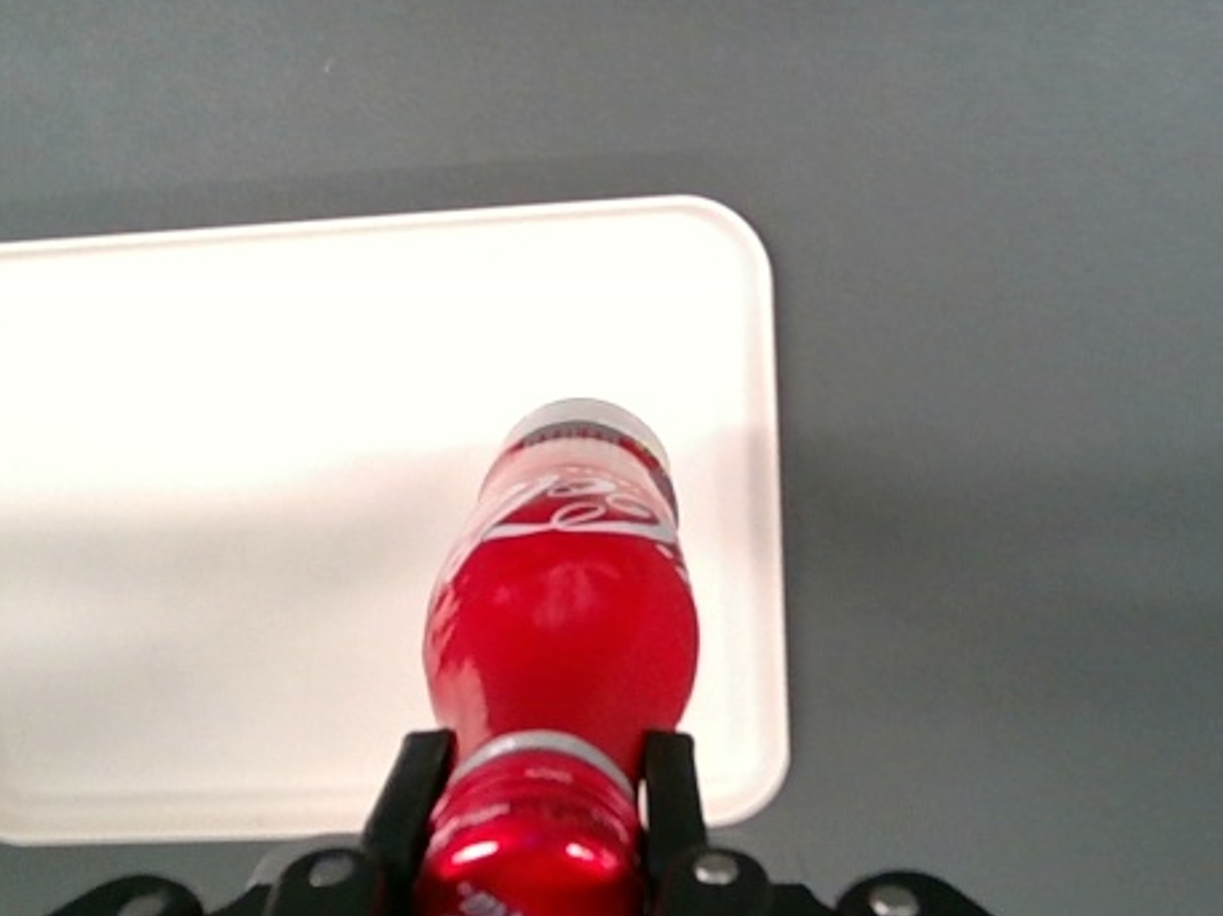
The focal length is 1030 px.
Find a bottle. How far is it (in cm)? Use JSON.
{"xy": [564, 626], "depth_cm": 16.2}
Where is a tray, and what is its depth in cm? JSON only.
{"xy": [190, 519], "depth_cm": 44.0}
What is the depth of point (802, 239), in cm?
41.3
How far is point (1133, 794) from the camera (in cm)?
45.0
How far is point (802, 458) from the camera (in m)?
0.429
